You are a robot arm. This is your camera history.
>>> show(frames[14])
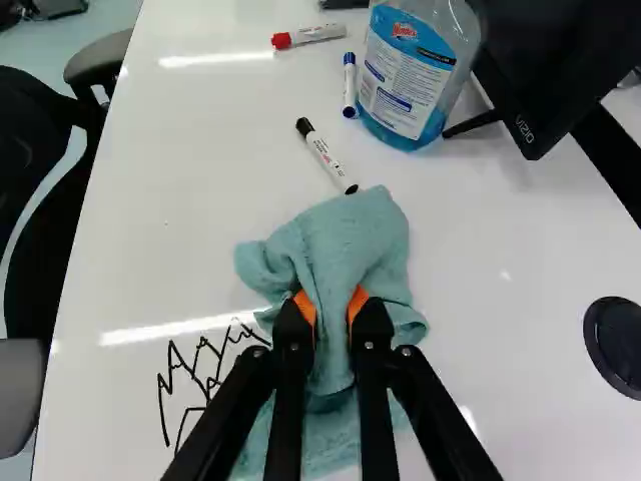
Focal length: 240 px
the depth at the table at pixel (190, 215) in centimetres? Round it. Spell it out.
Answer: twenty-five centimetres
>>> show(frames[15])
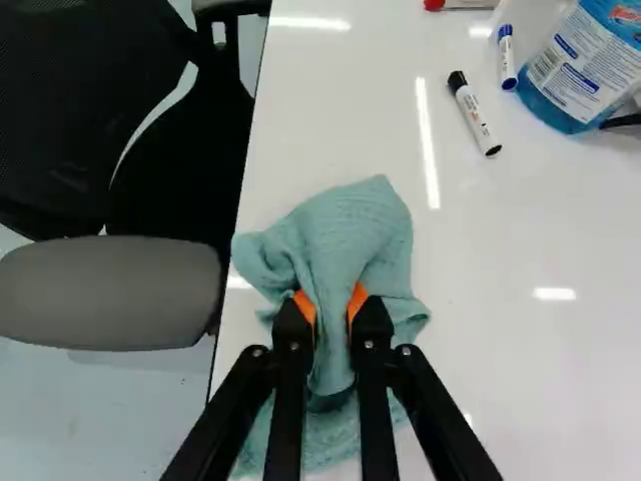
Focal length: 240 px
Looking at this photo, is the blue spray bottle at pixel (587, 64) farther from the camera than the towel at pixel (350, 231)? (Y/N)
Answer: Y
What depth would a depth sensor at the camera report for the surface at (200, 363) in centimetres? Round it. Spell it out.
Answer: eighty-eight centimetres
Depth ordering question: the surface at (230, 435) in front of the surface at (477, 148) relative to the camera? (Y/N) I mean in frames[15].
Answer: Y
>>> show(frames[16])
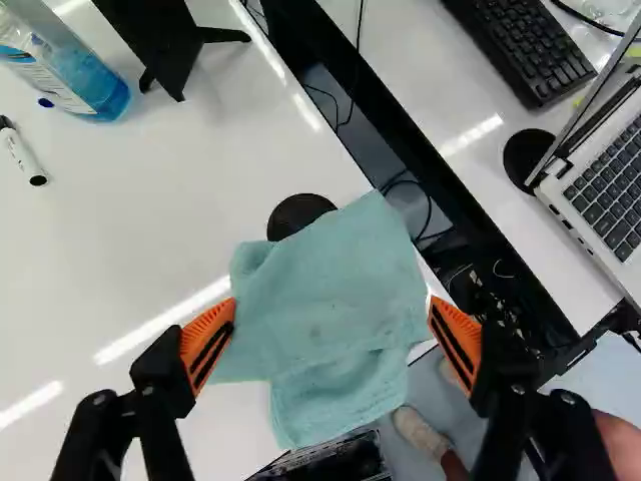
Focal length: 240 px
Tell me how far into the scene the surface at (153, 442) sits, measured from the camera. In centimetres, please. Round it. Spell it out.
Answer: nine centimetres
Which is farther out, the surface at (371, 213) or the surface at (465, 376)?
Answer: the surface at (371, 213)
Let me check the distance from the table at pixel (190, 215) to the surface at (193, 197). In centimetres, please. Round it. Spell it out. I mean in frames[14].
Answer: two centimetres
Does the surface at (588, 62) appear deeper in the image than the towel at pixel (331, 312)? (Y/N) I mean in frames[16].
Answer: Y
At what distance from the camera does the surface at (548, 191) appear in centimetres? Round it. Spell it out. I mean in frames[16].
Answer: twenty-six centimetres
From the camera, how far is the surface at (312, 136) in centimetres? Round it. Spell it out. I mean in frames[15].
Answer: twenty-seven centimetres
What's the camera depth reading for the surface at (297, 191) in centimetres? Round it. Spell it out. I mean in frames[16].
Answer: twenty-nine centimetres
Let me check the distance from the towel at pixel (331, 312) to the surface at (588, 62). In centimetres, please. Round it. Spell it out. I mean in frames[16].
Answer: forty-six centimetres
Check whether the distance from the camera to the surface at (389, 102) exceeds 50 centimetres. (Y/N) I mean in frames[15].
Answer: N
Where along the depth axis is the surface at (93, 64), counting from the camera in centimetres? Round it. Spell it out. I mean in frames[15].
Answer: thirty-six centimetres
